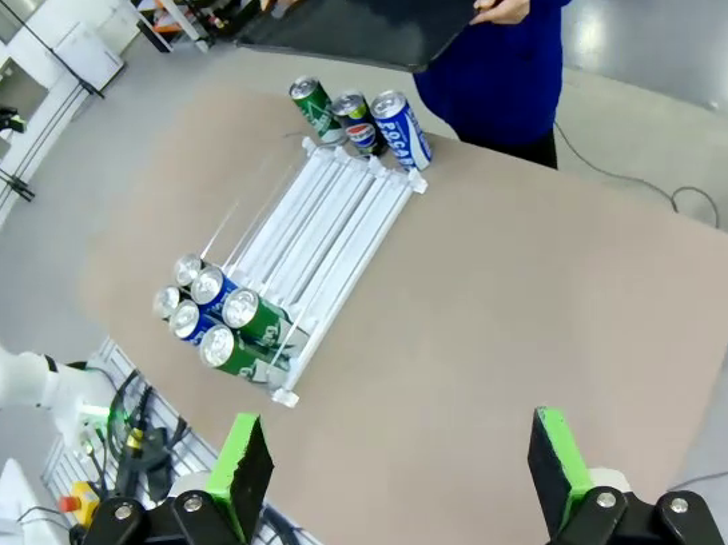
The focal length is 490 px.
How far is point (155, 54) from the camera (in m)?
3.23
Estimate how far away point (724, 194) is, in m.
1.45
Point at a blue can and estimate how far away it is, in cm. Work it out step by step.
Pixel: (392, 112)
Endpoints: (386, 139), (417, 123)
Size in pixels = √((417 - 386)² + (139 - 123)²) = 35 px
Physical size ≈ 4.8 cm
Depth = focal length × physical size / size in pixels = 490 × 4.8 / 35 = 67.2 cm
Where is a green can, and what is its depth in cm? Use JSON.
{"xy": [262, 322], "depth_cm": 56.5}
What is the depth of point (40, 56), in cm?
297.9
